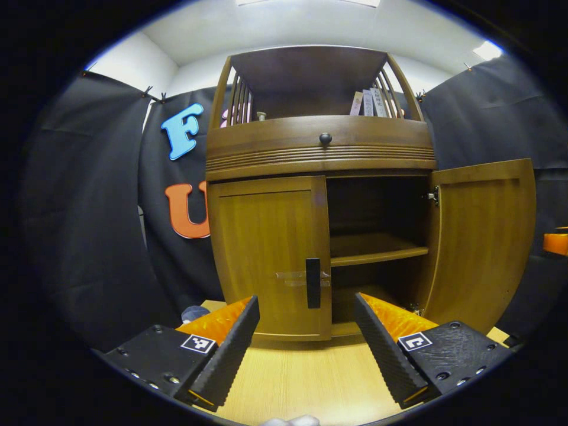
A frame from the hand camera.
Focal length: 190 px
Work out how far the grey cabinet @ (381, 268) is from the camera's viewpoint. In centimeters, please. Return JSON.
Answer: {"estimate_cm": null}
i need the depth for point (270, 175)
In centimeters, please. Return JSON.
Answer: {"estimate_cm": 38.2}
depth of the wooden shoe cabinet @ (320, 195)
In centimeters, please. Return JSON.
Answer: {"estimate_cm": 36.9}
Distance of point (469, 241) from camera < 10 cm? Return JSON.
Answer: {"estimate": false}
